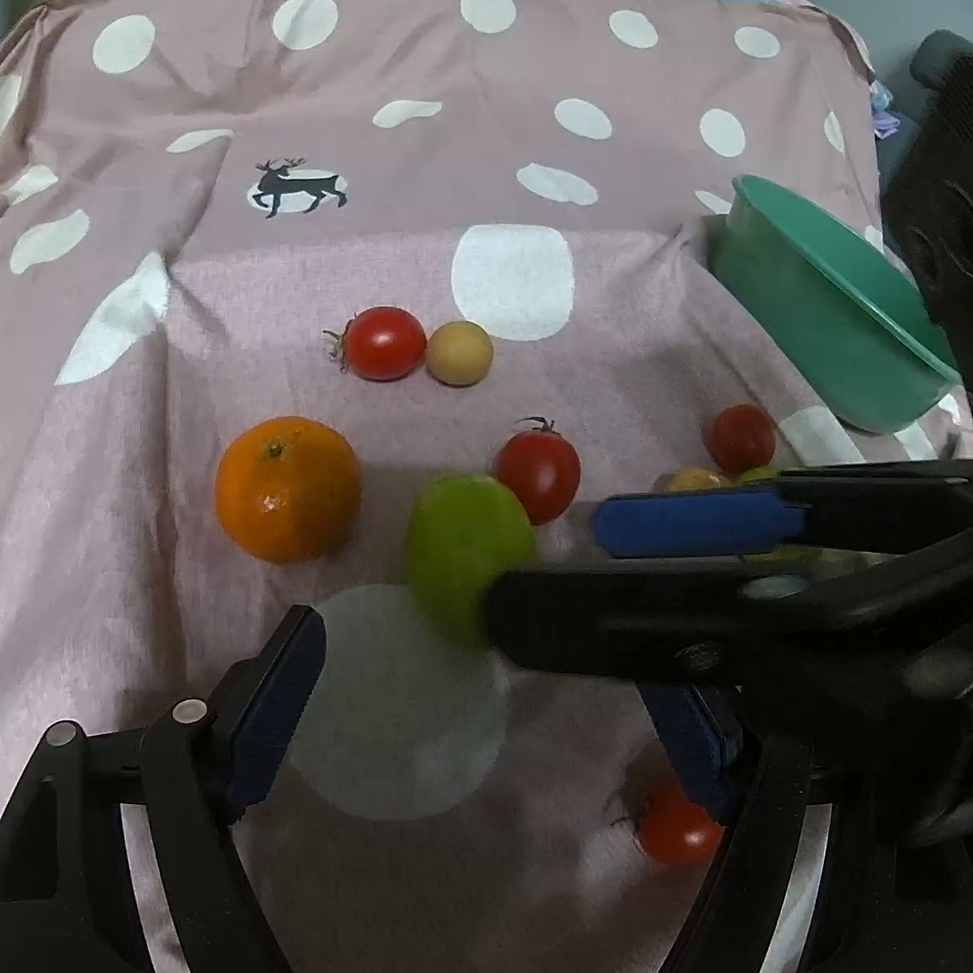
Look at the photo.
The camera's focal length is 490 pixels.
In which direction, right or left, would the orange at x=287, y=481 travel across the frame if it were brought toward the middle?
[A] right
[B] left
A

If the orange at x=287, y=481 were slid straight toward the red tomato at x=535, y=464, would it move left or right across the image?
[A] left
[B] right
B

